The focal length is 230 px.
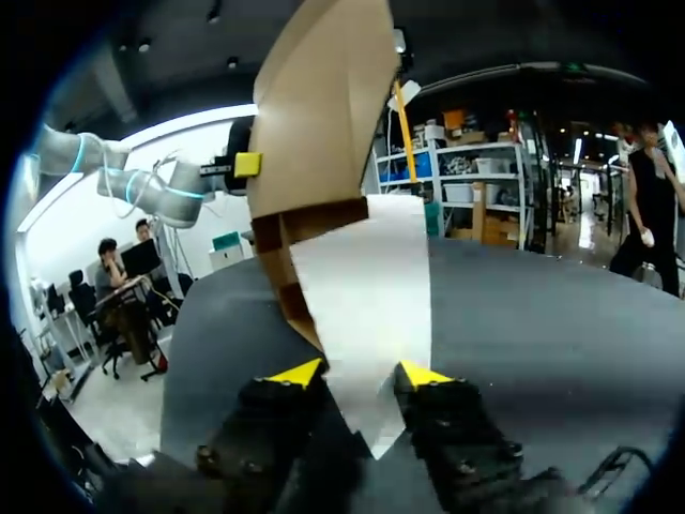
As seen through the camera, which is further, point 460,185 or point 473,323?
point 460,185

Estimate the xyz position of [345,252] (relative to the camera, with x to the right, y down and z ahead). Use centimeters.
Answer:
(-0.6, -1.0, 9.7)

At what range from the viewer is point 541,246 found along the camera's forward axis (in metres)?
1.93

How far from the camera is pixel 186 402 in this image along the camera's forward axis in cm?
14.7

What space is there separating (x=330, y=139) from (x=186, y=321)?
15.82 inches

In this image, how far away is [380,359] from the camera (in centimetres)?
11.2

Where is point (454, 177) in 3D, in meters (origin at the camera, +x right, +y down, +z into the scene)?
(1.166, -1.185, 2.366)

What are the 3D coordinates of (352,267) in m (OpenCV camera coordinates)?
(-0.003, -0.003, 0.099)

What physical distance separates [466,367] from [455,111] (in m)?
3.00

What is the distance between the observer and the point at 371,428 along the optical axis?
0.11m

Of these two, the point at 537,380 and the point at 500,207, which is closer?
the point at 537,380

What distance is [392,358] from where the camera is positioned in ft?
0.38

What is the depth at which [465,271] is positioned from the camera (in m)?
0.37

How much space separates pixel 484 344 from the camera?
0.19m

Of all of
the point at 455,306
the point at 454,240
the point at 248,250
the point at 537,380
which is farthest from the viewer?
the point at 248,250

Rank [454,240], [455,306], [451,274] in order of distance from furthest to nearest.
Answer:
[454,240] > [451,274] > [455,306]

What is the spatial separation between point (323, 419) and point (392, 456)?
0.194 feet

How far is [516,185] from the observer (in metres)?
1.90

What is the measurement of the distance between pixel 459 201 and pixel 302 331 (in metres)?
2.78

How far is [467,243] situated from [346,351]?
53.4cm

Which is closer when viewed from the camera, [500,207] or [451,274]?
[451,274]

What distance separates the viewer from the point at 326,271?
0.309 feet

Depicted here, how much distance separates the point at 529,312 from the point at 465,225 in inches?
117.94
